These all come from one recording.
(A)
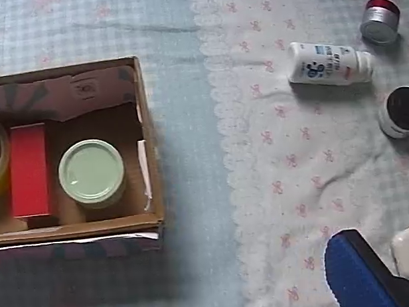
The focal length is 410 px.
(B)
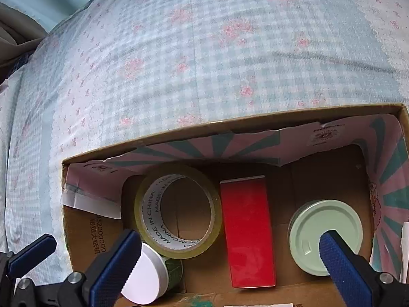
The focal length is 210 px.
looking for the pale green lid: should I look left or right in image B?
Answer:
right
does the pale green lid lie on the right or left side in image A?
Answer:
left
